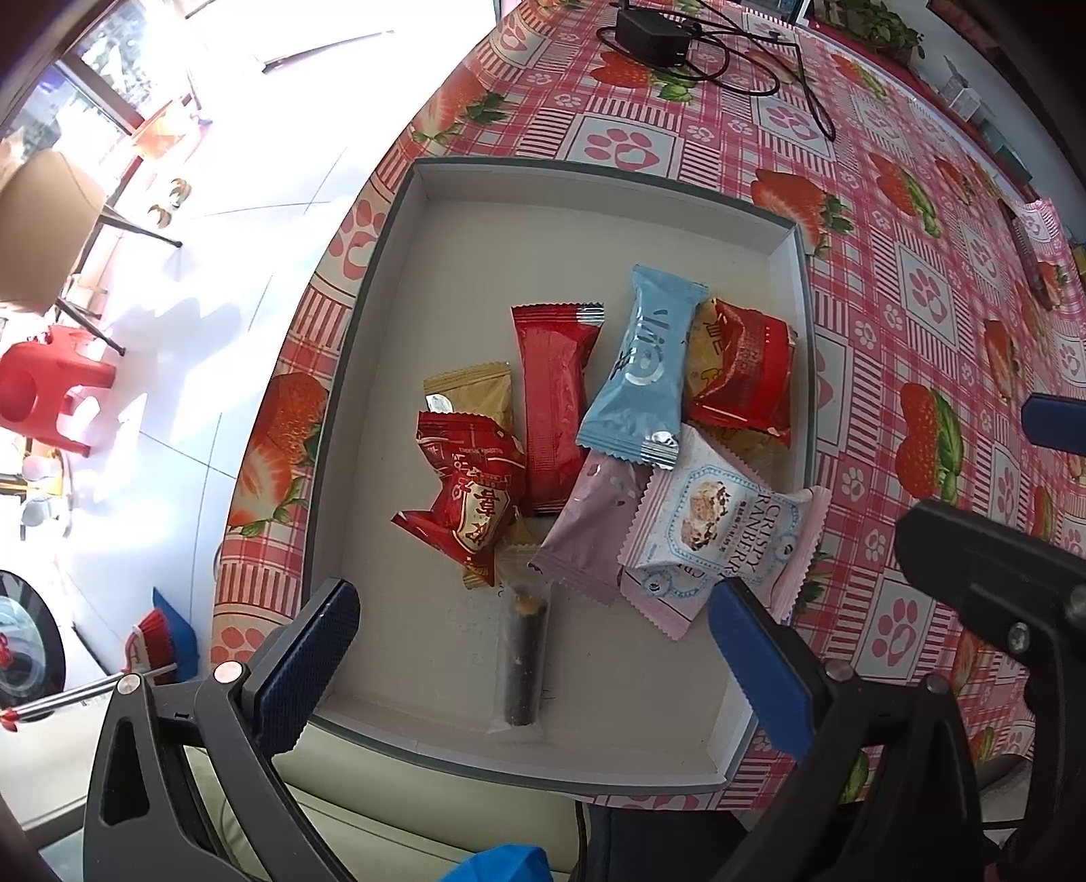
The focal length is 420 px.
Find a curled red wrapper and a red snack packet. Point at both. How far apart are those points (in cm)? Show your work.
Curled red wrapper: pixel (748, 396), depth ≈ 14.3 cm
Red snack packet: pixel (476, 461), depth ≈ 14.4 cm
Gap across the image ≈ 10.5 cm
Depth gap = 14.4 − 14.3 = 0.1 cm
Straight-line distance = √(gap across the image² + depth gap²) = √(10.5² + 0.1²) = 10.5 cm
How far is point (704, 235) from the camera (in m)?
0.19
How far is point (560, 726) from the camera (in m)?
0.17
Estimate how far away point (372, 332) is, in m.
0.17
